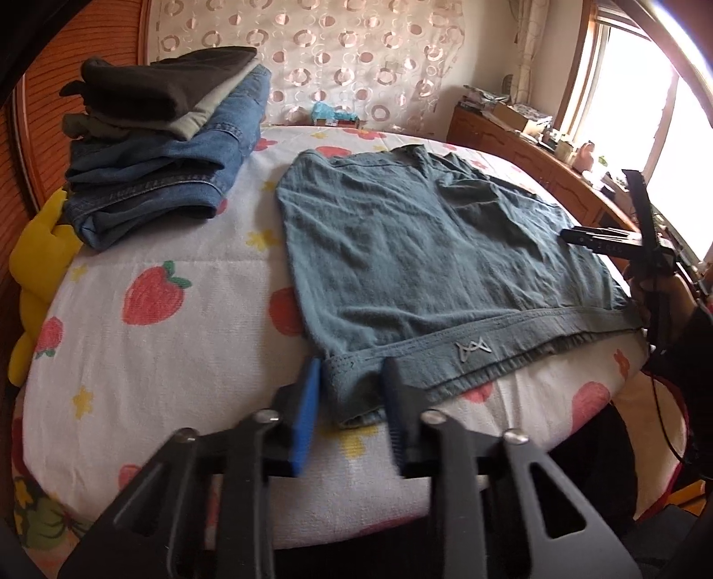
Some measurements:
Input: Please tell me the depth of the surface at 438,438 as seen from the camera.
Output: 2.7in.
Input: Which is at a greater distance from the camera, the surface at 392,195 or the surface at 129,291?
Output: The surface at 392,195.
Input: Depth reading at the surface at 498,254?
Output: 8.6in.
